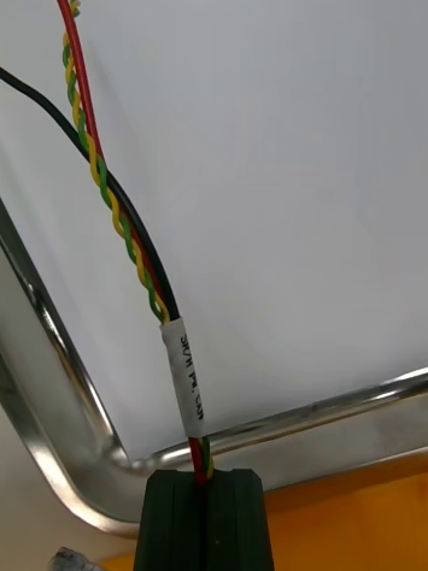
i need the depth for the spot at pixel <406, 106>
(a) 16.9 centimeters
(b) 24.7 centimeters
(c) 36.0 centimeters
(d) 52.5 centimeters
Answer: a
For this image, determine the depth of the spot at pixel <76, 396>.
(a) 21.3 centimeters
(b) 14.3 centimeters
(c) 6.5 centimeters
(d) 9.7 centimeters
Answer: a
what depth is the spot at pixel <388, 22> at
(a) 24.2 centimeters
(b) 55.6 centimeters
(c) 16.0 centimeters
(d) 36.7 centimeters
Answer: c
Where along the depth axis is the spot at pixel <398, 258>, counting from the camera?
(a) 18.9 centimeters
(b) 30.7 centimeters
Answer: a
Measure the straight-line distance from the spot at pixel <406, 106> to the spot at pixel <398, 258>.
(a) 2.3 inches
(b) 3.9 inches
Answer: a
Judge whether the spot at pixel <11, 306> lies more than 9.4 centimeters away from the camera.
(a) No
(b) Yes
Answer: b
